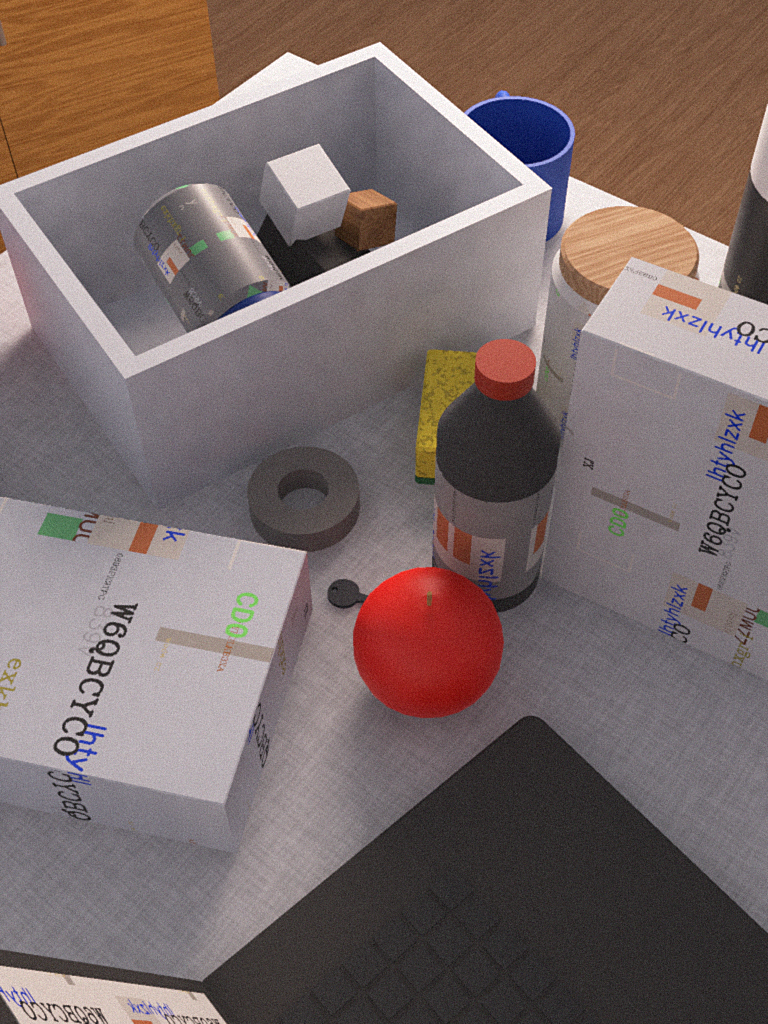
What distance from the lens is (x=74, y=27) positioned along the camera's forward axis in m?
1.83

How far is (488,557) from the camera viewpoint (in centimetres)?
68.5

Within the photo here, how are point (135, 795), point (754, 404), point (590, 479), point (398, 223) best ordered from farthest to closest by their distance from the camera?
point (398, 223) → point (590, 479) → point (135, 795) → point (754, 404)

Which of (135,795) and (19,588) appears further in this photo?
(19,588)

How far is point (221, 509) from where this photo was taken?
78.0cm

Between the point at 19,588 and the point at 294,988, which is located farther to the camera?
the point at 19,588

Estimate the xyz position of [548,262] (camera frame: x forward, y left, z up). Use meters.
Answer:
(0.919, -0.123, 0.186)

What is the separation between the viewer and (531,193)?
2.560 ft

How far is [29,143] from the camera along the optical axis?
1.93 meters

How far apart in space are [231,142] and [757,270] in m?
0.37

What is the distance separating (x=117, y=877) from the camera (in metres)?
0.64

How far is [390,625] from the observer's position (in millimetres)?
643

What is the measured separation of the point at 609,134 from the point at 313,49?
0.67 m

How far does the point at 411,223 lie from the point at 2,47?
1.13 meters

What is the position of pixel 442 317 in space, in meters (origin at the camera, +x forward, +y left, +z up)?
(0.811, -0.038, 0.128)

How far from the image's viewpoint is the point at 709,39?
8.632 feet

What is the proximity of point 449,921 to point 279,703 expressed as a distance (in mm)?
152
